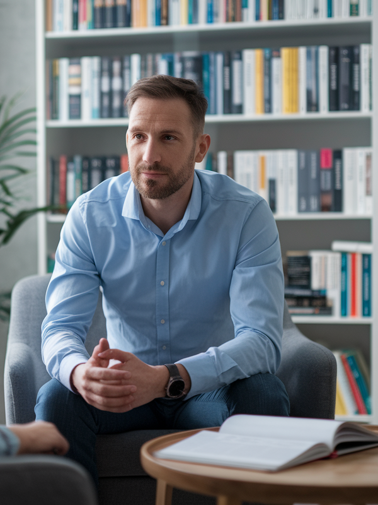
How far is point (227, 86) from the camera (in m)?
2.545
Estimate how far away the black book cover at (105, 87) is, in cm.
261.7
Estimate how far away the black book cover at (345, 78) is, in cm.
244.9
